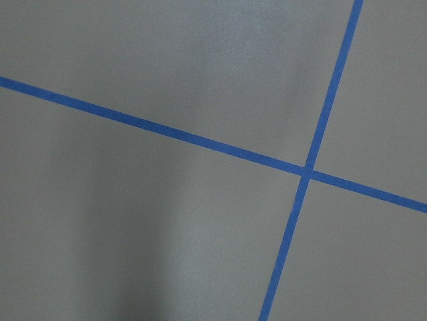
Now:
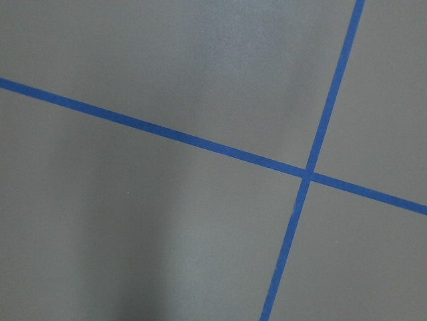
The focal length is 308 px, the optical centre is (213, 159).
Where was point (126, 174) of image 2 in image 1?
[124, 172]
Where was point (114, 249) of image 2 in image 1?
[113, 247]
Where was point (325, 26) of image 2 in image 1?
[324, 23]
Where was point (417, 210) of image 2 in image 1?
[417, 208]
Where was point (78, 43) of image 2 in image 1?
[76, 41]
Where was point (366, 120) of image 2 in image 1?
[365, 117]
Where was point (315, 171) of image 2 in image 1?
[314, 169]
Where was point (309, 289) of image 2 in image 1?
[308, 287]
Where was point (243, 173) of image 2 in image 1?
[242, 171]
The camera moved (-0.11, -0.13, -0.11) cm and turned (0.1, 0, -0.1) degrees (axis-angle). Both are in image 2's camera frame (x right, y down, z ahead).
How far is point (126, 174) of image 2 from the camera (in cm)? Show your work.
Same point in image 1: (124, 172)
Lens distortion: small
Corrected for the turn = (124, 172) rotated by (-0.1, 0, 0.1) degrees = (124, 172)
Shift in x = 124 - 126 = -2 px, too small to triangulate
Depth by eye ≈ 32.9 cm
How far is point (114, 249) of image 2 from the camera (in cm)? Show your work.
Same point in image 1: (113, 247)
Lens distortion: small
Corrected for the turn = (113, 247) rotated by (-0.1, 0, 0.1) degrees = (113, 247)
Shift in y = 247 - 249 = -2 px, too small to triangulate
Depth by eye ≈ 33.1 cm
